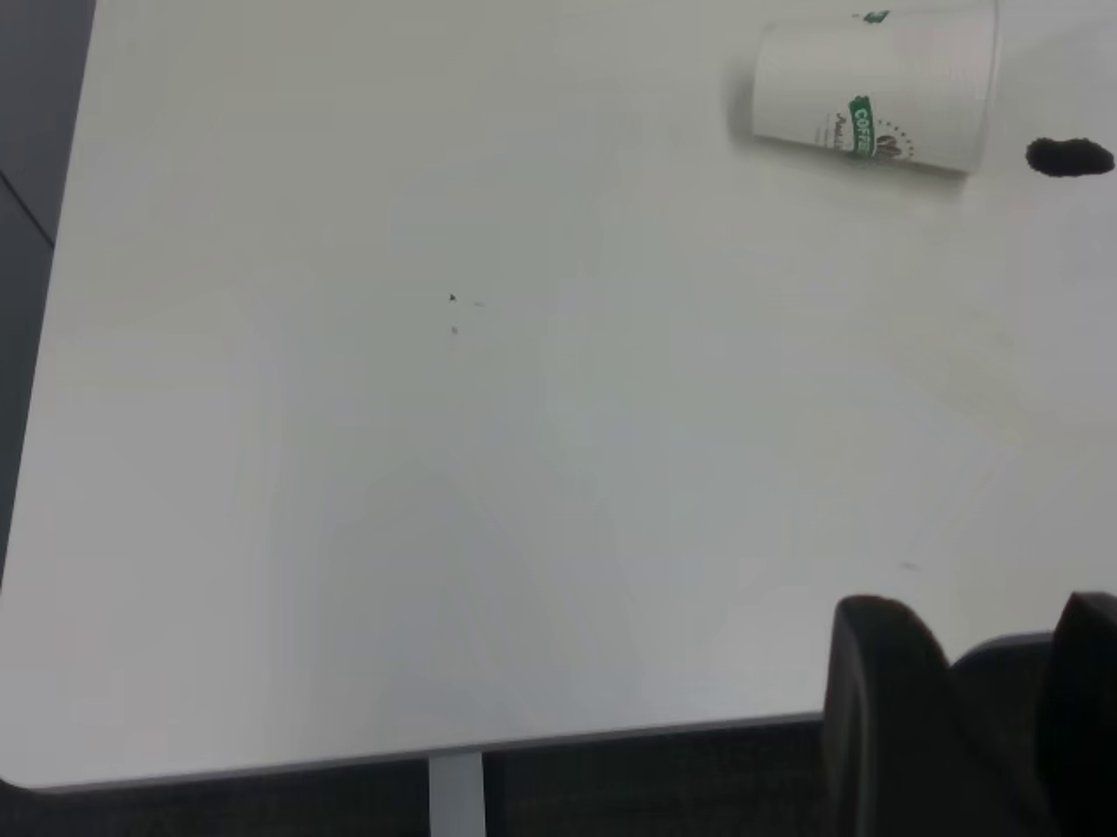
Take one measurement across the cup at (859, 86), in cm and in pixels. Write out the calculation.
Real span ~ 12.1 cm
Edges: (751, 86), (992, 86)
Apparent span = 992 - 751 = 241 px
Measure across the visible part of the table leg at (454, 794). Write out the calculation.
Real span ~ 5.8 cm
Edges: (430, 795), (485, 794)
Apparent span = sqrt((485 - 430)**2 + (795 - 794)**2) = 55 px
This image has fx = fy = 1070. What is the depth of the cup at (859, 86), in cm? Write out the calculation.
Distance = focal length * real span / apparent span = 1070 * 12.1 / 241 = 53.7 cm
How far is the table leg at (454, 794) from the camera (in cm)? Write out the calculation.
Distance = focal length * real span / apparent span = 1070 * 5.8 / 55 = 112.8 cm
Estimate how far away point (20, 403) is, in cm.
108.8
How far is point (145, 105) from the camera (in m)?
0.634
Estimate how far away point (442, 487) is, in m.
0.517
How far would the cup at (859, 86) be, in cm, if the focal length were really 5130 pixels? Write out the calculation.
Distance = focal length * real span / apparent span = 5130 * 12.1 / 241 = 257.6 cm
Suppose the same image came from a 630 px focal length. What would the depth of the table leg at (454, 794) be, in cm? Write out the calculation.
Distance = focal length * real span / apparent span = 630 * 5.8 / 55 = 66.4 cm
